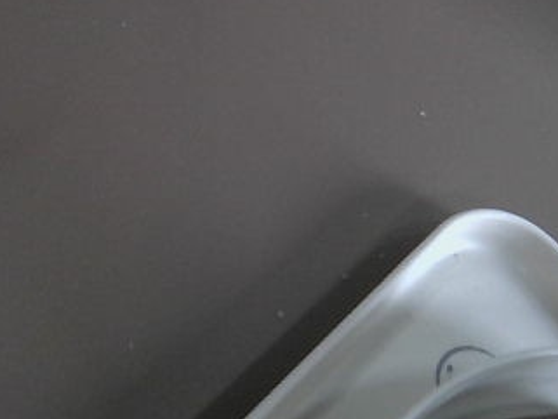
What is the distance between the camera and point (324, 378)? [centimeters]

21.4 cm

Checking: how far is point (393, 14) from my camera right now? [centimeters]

28.9 cm

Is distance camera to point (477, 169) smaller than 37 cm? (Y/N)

Y

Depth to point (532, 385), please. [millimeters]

212 mm

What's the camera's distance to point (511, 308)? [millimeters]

257 mm

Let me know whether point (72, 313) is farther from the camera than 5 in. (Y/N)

Y

